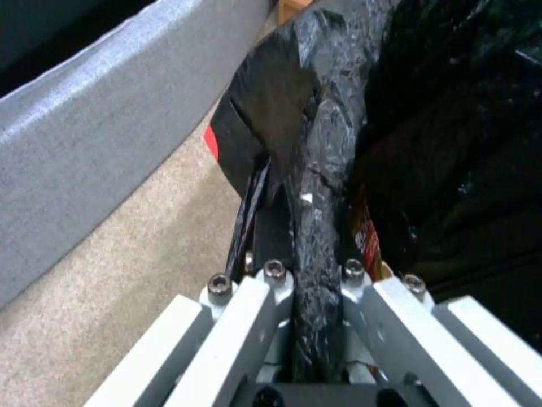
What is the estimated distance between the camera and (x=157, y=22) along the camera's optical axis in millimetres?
405

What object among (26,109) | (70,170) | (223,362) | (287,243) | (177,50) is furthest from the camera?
(177,50)

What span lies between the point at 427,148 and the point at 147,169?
434mm

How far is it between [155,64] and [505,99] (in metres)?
0.417

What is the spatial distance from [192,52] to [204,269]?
0.278 m

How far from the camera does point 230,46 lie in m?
0.568

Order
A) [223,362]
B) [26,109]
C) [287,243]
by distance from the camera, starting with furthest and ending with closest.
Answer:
[26,109] > [287,243] > [223,362]

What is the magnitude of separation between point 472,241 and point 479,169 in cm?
4.5

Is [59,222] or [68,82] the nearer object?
[68,82]

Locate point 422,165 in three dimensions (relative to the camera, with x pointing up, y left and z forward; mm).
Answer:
(22, -123, 221)

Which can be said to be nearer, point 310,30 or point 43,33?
point 310,30

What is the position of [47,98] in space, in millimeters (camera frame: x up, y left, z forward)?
(93, 265, 325)

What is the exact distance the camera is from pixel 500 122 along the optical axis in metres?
0.190

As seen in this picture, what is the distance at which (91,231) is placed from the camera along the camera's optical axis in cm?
44.3

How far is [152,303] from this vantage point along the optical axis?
0.403 metres

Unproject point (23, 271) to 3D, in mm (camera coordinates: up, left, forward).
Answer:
(-72, 346, 382)

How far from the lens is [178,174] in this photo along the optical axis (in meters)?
0.506

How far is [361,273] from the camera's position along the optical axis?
0.310 feet

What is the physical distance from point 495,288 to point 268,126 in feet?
0.668

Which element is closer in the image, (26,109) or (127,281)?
(26,109)

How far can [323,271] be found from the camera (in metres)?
0.094

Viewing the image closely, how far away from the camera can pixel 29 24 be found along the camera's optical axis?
0.992ft

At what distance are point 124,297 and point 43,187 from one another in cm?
15.3
